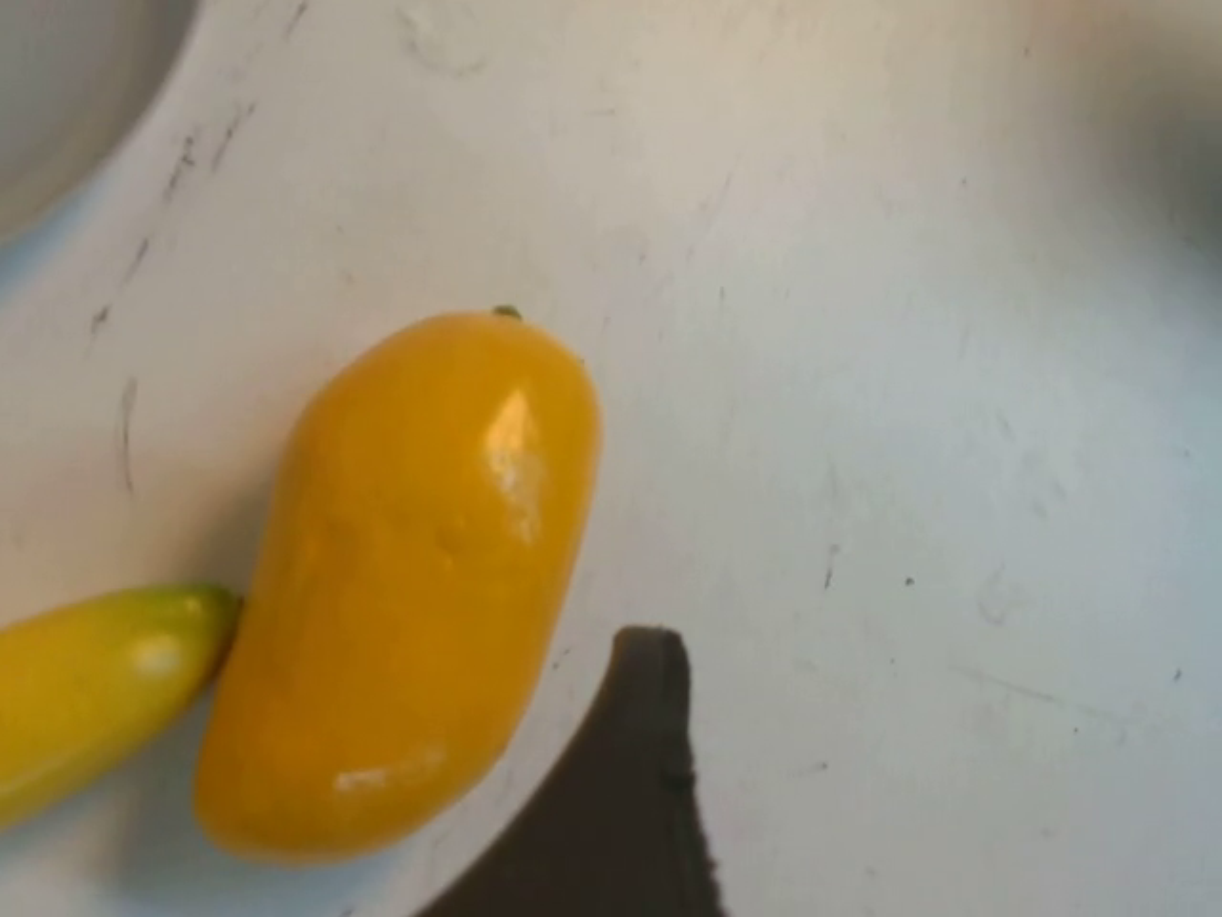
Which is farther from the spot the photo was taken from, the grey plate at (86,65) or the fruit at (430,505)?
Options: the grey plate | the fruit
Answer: the grey plate
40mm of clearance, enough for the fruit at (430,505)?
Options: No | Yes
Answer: No
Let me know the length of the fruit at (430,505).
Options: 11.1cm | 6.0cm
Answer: 11.1cm
